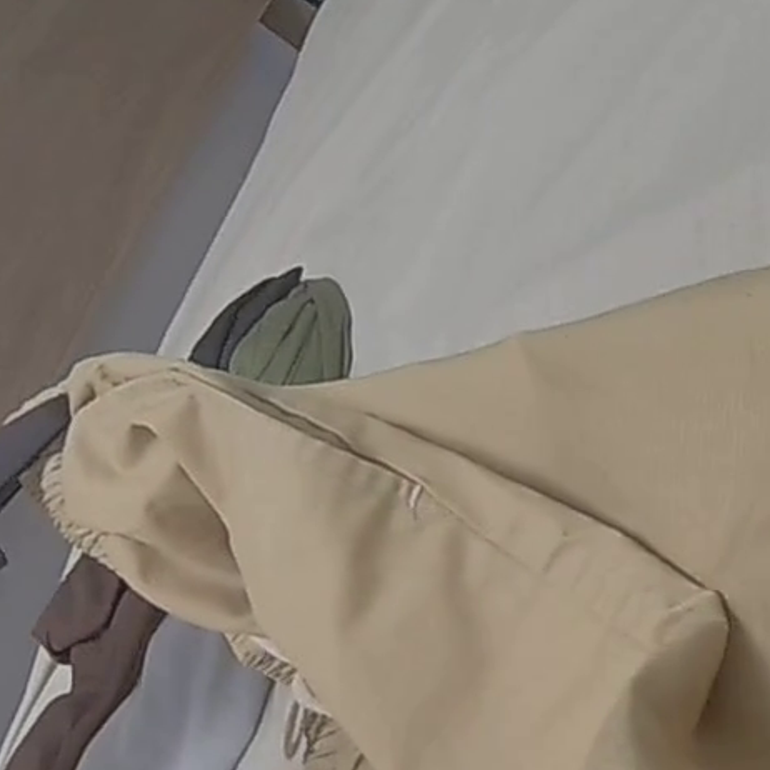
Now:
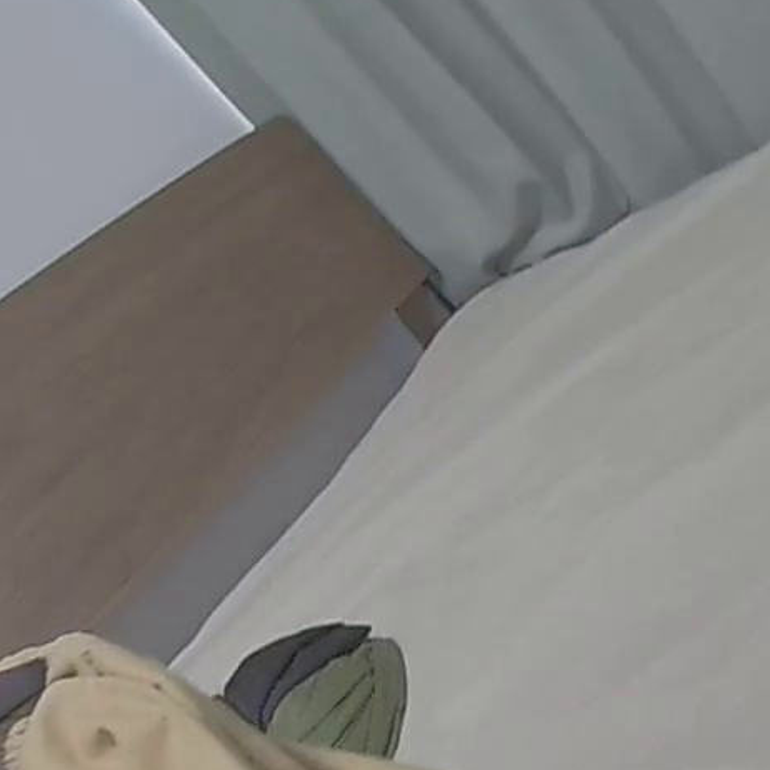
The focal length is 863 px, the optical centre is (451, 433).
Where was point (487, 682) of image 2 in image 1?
[419, 263]
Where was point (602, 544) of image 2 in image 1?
[500, 111]
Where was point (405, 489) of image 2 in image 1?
[311, 160]
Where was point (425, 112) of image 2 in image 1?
out of view
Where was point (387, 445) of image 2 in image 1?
[286, 137]
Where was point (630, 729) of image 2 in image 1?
[556, 234]
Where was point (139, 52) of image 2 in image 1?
out of view
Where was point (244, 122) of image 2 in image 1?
out of view
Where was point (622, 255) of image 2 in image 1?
out of view
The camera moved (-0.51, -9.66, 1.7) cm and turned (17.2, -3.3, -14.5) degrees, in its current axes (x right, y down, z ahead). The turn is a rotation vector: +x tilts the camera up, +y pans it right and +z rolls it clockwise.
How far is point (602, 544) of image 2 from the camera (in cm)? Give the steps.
In image 1: (500, 111)
Lens distortion: too large to triangulate
Depth ~ 56.5 cm
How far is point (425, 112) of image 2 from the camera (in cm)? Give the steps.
In image 1: out of view, so can't triangulate
Depth ~ 132.0 cm
